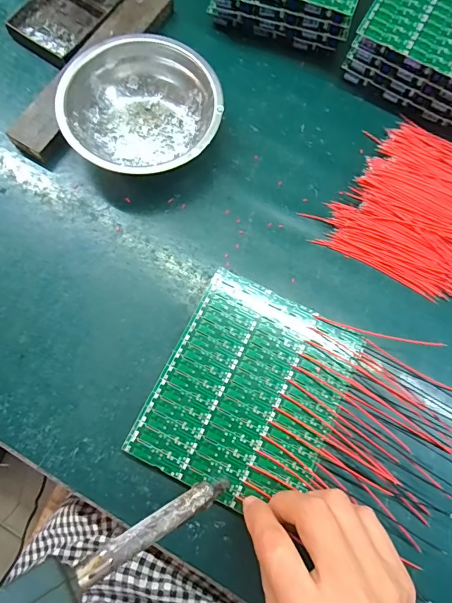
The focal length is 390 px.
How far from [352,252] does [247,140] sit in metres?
0.138

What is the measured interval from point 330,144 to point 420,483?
286mm

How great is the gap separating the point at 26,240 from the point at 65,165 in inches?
2.97

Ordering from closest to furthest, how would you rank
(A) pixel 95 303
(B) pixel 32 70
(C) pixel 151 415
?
(C) pixel 151 415 < (A) pixel 95 303 < (B) pixel 32 70

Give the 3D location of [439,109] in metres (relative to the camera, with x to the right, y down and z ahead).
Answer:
(0.189, -0.170, 0.348)

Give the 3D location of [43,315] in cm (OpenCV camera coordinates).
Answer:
(-14.2, 1.1, 30.4)

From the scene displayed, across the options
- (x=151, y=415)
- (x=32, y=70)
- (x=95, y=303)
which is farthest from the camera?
(x=32, y=70)

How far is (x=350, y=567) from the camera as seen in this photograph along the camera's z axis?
195mm

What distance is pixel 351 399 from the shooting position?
288 mm

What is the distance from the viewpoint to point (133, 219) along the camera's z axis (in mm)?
329

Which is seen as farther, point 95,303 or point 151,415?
point 95,303

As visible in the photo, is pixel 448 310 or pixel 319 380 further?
pixel 448 310

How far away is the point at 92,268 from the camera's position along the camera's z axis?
0.315 m

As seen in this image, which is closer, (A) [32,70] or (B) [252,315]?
(B) [252,315]

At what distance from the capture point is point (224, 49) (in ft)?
1.228

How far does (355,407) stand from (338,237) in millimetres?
137

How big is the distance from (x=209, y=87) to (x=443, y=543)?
0.385 metres

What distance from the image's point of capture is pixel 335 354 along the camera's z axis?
0.293m

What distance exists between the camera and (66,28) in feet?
1.203

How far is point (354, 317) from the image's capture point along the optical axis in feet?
1.029

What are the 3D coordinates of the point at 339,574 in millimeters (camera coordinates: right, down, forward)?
(56, 135, 193)

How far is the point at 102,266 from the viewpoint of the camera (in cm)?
31.6

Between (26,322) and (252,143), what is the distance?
24.3 cm
